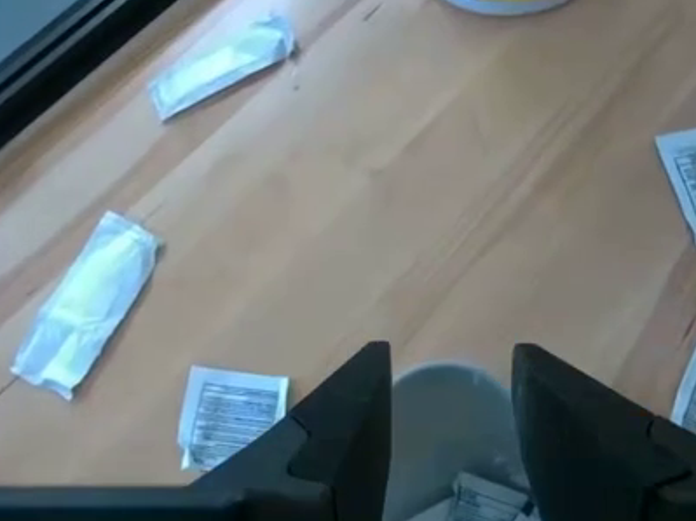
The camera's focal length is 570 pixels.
the thin white packet at column 211, row 70 distance from viewpoint (inches):
12.4
in-hand camera vertical offset from the gripper axis to the thin white packet at column 211, row 70 (inches; use signs: + is down):
-2.2
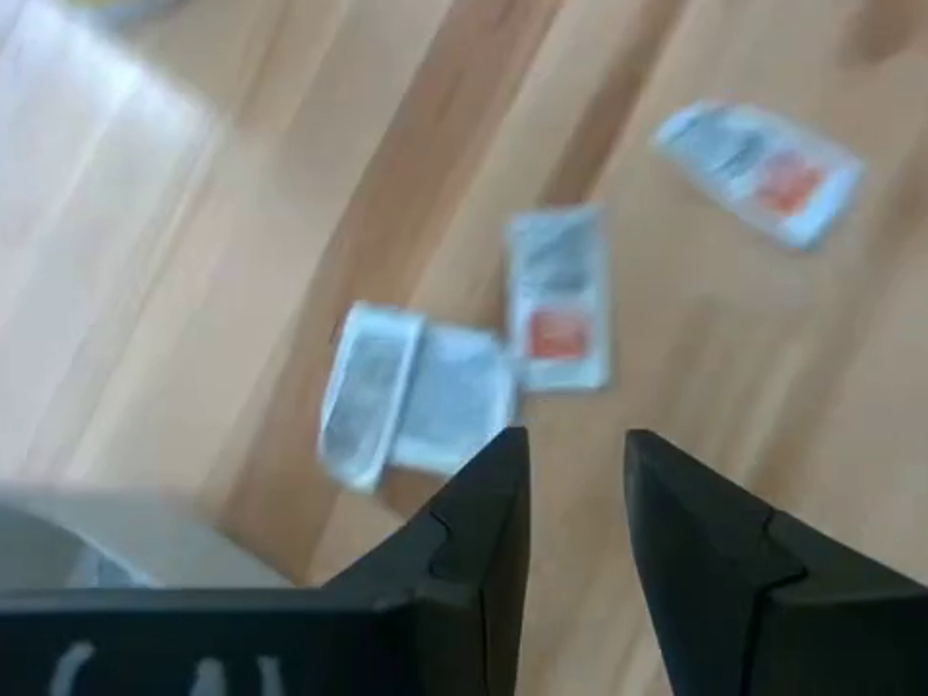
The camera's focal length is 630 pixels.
the printed white packet at column 377, row 347 distance from viewpoint (inches):
9.1
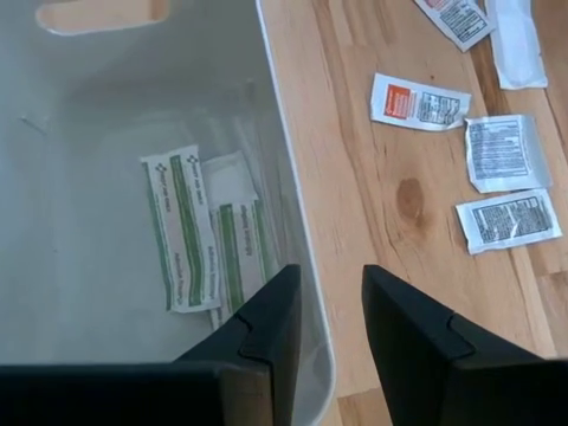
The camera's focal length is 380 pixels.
the orange-printed packet at column 413, row 105 distance from viewpoint (inches):
9.6
